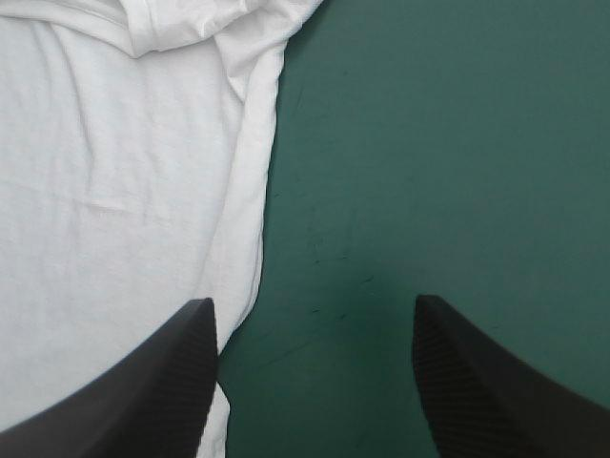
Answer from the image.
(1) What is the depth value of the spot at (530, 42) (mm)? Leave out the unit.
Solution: 346
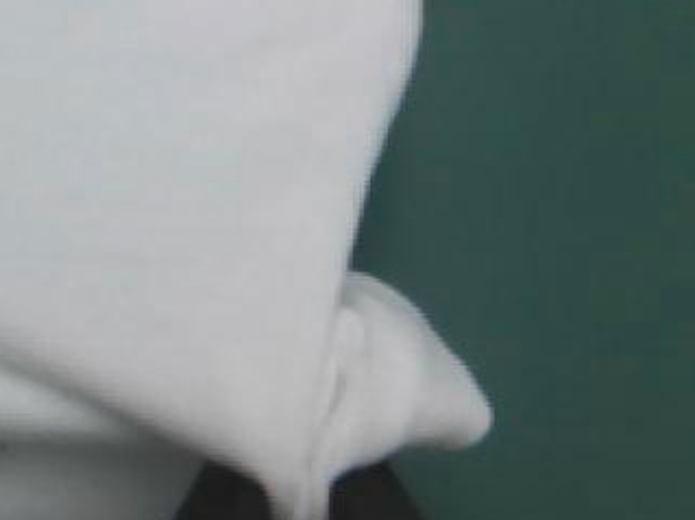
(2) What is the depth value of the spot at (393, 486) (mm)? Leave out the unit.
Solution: 106
